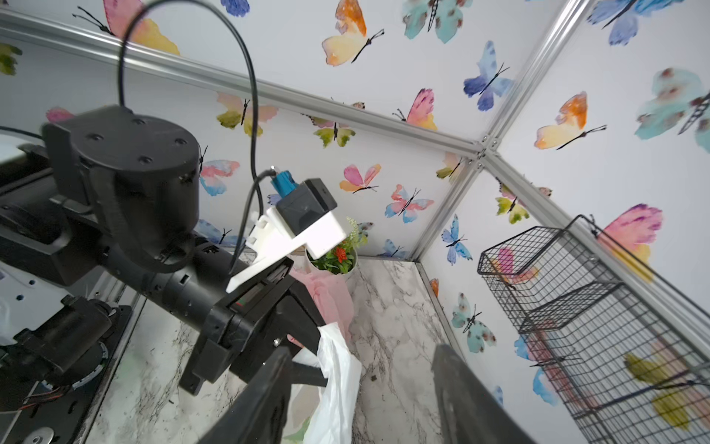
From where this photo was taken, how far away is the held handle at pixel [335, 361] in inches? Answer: It's roughly 6.5 in from the lens.
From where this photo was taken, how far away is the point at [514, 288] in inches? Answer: It's roughly 21.6 in from the lens.
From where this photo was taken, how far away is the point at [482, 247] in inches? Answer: It's roughly 25.6 in from the lens.
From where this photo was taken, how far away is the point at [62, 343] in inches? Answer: It's roughly 12.1 in from the lens.
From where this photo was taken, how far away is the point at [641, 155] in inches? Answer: It's roughly 15.3 in from the lens.
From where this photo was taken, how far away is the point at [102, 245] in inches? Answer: It's roughly 6.5 in from the lens.
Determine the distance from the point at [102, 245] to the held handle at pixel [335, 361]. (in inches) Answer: 6.7 in
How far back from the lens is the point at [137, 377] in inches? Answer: Close to 16.3 in.
